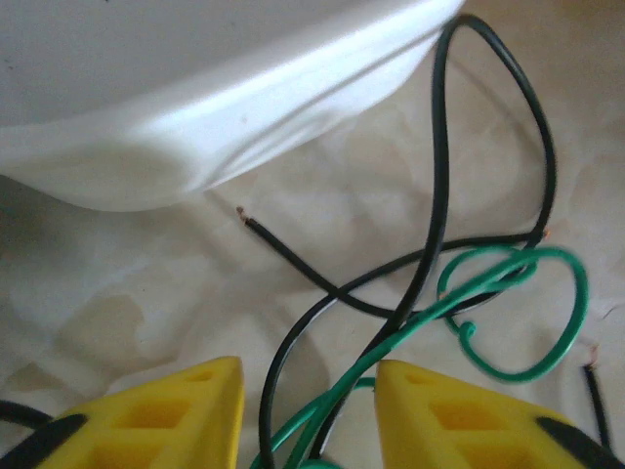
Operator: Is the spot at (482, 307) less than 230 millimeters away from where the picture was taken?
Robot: Yes.
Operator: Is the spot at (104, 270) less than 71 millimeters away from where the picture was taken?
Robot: No.
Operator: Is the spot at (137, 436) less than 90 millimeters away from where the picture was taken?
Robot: Yes.
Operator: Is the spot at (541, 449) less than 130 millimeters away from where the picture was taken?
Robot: Yes.
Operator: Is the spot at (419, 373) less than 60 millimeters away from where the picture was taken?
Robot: No.
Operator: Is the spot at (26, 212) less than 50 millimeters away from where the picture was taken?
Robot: No.
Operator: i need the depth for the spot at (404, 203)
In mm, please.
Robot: 127
